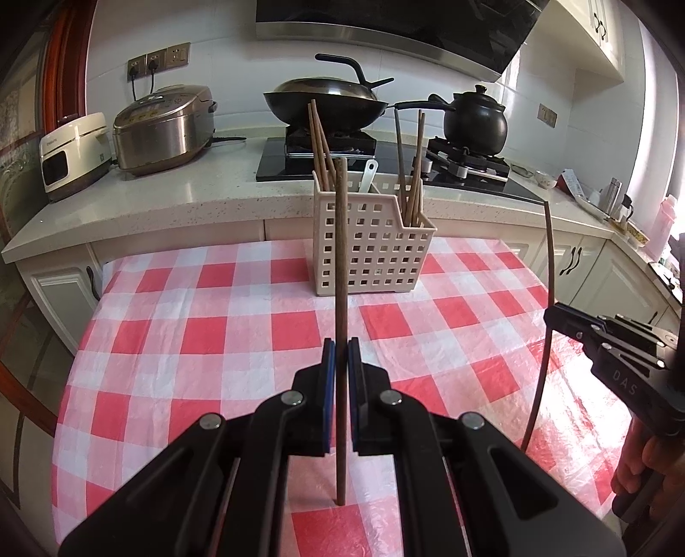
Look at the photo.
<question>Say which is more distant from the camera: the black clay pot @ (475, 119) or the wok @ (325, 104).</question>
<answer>The black clay pot, by depth.</answer>
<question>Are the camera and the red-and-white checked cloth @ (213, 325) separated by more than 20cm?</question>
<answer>yes</answer>
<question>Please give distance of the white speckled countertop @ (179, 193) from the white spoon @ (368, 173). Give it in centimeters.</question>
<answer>They're about 32.4cm apart.</answer>
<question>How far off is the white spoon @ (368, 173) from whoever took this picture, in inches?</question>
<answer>Roughly 12.8in from the viewpoint.</answer>
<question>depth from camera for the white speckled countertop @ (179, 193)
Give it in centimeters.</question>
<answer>38.2cm.</answer>
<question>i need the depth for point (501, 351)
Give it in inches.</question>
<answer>Approximately 11.8in.</answer>
